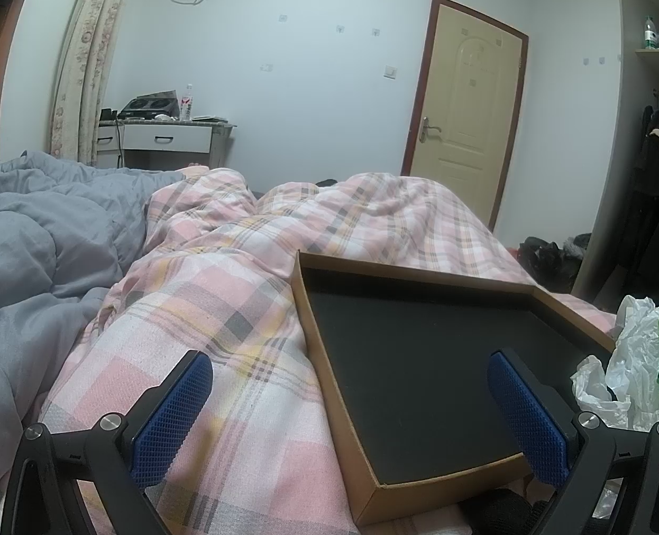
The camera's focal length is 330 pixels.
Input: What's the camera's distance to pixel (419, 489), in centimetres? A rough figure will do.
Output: 10 cm.
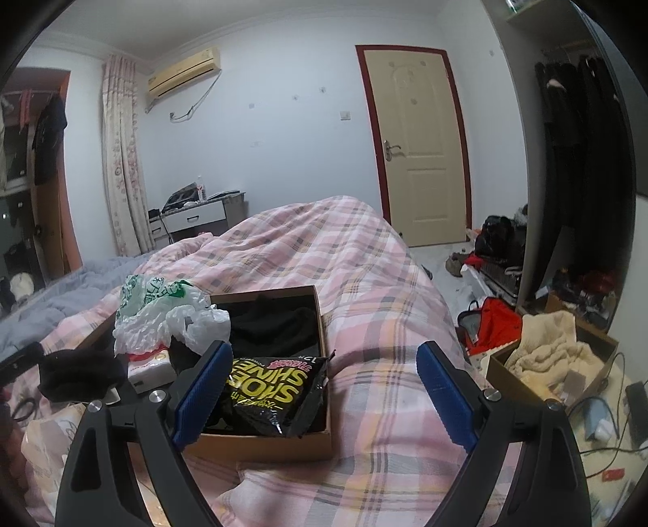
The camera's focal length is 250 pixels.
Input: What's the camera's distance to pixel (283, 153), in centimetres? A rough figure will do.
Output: 194 cm.
